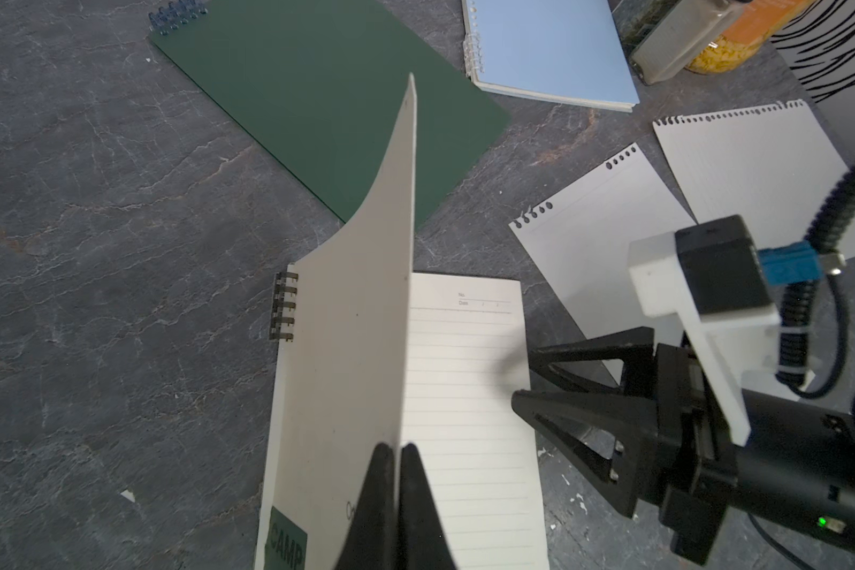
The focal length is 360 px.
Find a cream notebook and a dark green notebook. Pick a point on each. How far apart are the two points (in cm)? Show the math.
Cream notebook: pixel (476, 346), depth ≈ 26.8 cm
Dark green notebook: pixel (298, 51), depth ≈ 32.1 cm
Gap in the image plane ≈ 27.5 cm
Depth gap = 32.1 − 26.8 = 5.3 cm
Straight-line distance = √(gap in the image plane² + depth gap²) = √(27.5² + 5.3²) = 28.0 cm
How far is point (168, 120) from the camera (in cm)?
27.8
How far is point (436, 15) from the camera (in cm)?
37.2
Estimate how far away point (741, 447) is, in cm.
17.3
